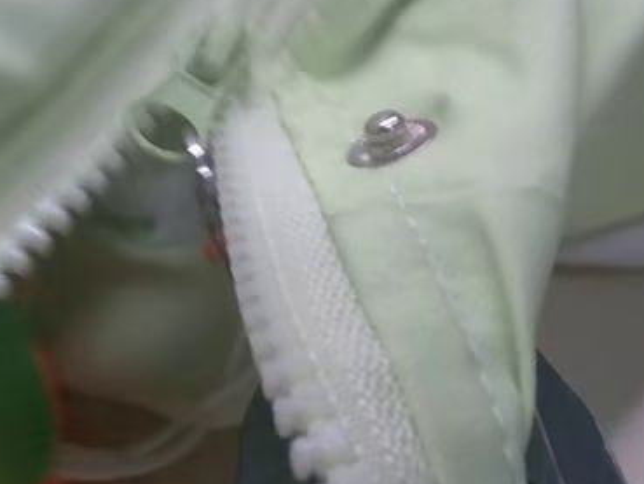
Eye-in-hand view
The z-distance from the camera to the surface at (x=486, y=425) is 6.3 cm.
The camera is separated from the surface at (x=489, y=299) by 7.1 cm.
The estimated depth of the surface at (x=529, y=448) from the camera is 6.6 cm.
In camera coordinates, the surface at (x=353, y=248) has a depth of 7.4 cm.
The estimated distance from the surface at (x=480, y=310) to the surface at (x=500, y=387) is 0.8 cm.
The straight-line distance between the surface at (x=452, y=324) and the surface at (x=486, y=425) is 1.0 cm.
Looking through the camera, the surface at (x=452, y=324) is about 6.8 cm away.
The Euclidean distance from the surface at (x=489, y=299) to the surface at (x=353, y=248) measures 1.5 cm.
